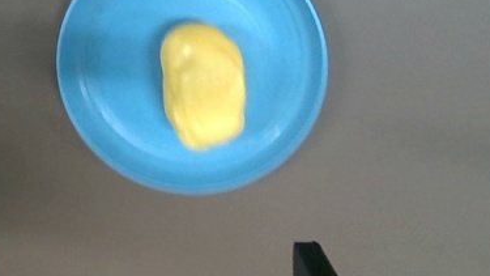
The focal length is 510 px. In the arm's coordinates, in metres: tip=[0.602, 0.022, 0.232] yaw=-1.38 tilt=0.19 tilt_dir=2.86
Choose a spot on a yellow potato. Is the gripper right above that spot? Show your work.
Yellow potato: at (203, 63)
Going straight down, the gripper lands at: (183, 79)
Gap right in the picture: about 0.014 m
Gap up in the picture: about 0.010 m
Picture right, in the arm's axes = (cos(yaw), sin(yaw)) = (cos(-1.38), sin(-1.38)) = (0.190, -0.982)
Picture up, in the arm's axes = (-sin(yaw), cos(yaw)) = (0.982, 0.190)
Move = gap right * picture right + gap up * picture up = 0.014 * (0.190, -0.982) + 0.010 * (0.982, 0.190) = (0.012, -0.012) m
New position = tip + move = (0.602, 0.022) + (0.012, -0.012) = (0.614, 0.010) m
Distance to move = sqrt(0.012^2 + (-0.012)^2) = 0.017 m
Lined up (within 0.02 m)? 0.017 < 0.02, so yes
